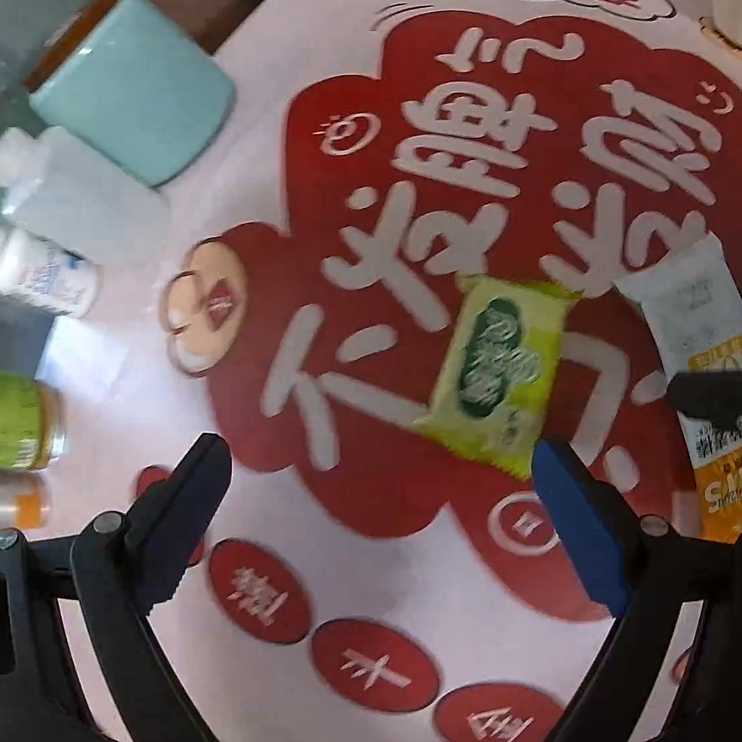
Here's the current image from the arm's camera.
Pushing the green snack packet near 499,369 over toward the small white bottle near 26,281: right or left, camera view?
=> left
To get the white squeeze bottle near 67,194 centred in the shot as soon as possible, should the camera turn right or left?
=> left
An arrow drawn on the photo from the white squeeze bottle near 67,194 to the green snack packet near 499,369 points which way horizontally, right or left?
=> right
